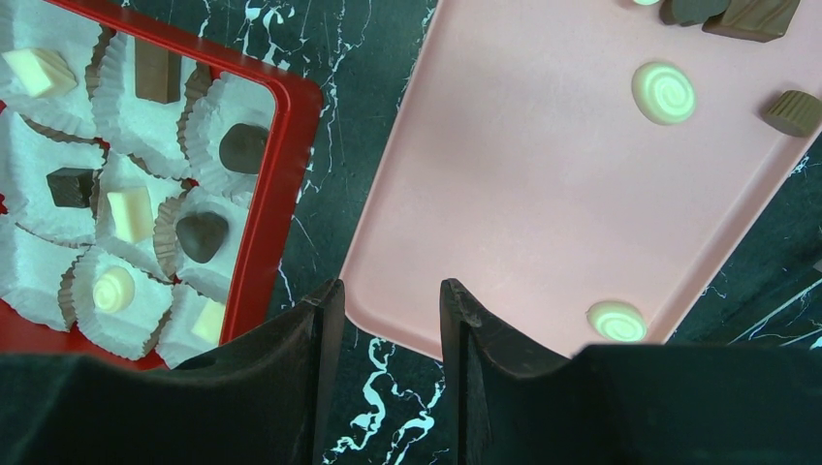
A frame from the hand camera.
<question>Scanning sideways across the image, starting from which edge, left or right, would the red box at (26,336) turn up later?
[1] left [2] right</question>
<answer>2</answer>
<question>To set a sponge in the opposite half of the image from the part of the red box at (26,336), should the robot put it in the right or left half?
[1] left [2] right</question>
<answer>2</answer>
